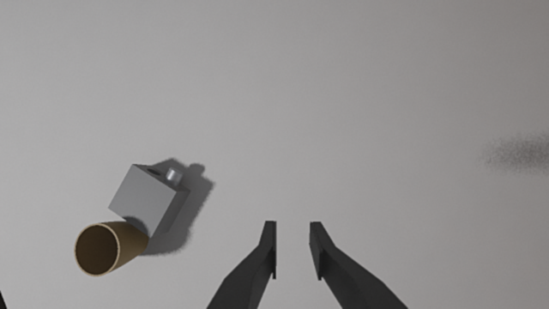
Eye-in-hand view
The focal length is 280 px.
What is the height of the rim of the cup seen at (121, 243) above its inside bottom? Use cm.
5.5
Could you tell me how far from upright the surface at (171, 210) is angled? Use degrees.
0
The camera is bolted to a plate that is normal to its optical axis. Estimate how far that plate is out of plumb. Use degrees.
79
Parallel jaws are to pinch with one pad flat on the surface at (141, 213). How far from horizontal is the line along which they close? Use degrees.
90
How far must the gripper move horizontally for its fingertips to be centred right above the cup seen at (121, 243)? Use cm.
22.6
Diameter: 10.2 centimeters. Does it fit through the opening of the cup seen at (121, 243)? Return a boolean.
False
